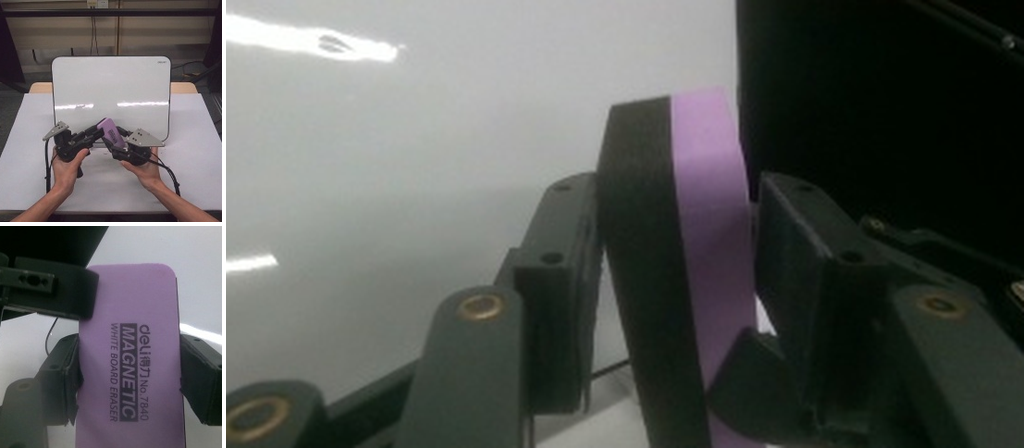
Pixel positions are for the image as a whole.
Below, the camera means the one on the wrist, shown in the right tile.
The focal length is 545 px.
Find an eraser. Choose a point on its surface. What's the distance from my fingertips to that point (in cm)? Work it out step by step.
Where the fingertips would meet: pixel (673, 222), depth ≈ 11.4 cm
Eraser: pixel (684, 262), depth ≈ 11.2 cm
Forward = object depth - fingertip depth = 11.2 - 11.4 = -0.2 cm
Right of the fingertips ≈ 0.2 cm
Down from the fingertips ≈ 0.8 cm
Total distance = √(forward² + right² + down²) = √((-0.2)² + 0.2² + 0.8²) = 0.8 cm
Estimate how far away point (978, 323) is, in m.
0.06
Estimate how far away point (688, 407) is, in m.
0.12
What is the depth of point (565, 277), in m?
0.07
